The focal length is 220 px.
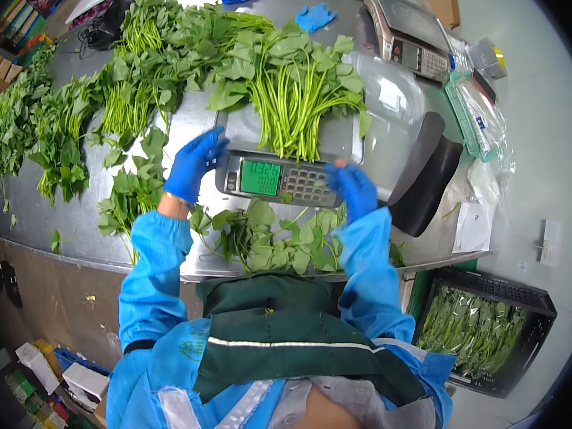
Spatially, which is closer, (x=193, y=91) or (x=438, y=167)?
(x=193, y=91)

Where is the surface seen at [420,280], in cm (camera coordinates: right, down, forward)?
(60.1, 29.2, 81.1)

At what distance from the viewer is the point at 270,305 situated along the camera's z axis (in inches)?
13.79

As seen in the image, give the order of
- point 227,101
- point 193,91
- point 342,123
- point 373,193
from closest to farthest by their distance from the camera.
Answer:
point 373,193 → point 227,101 → point 342,123 → point 193,91

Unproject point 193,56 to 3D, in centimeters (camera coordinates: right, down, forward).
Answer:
(-24.7, -43.5, 44.4)

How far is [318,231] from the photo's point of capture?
562 millimetres

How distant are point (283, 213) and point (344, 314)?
0.290 meters

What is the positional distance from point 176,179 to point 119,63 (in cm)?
49.1

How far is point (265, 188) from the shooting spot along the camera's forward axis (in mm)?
520

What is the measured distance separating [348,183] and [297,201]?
207 millimetres

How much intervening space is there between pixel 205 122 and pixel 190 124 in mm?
41

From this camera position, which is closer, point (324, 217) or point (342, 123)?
point (342, 123)

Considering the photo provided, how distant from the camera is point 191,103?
1.676ft

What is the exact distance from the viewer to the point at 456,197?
2.061 ft

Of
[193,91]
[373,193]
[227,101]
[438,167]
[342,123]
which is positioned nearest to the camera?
[373,193]

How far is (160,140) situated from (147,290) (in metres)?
0.411

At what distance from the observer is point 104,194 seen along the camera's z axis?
499mm

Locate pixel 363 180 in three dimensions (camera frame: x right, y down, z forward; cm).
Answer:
(13.3, -5.8, 35.8)

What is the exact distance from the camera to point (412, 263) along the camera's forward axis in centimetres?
61.2

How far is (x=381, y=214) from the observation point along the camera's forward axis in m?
0.330

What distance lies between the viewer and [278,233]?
1.839ft

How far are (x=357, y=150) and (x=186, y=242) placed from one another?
387 mm
